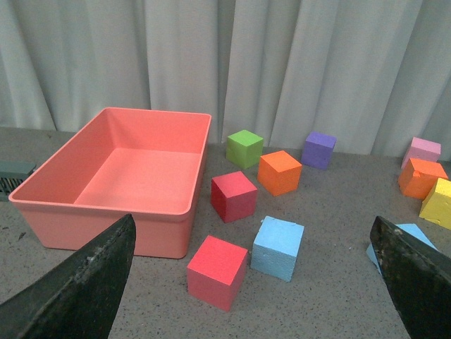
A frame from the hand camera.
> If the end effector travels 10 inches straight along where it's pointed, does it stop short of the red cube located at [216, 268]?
No
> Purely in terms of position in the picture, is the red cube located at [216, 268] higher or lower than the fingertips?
Lower
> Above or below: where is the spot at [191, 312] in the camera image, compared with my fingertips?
Below
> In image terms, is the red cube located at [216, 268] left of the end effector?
Yes
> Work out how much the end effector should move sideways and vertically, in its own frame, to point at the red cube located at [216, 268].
Left 0.8 inches and down 8.1 inches
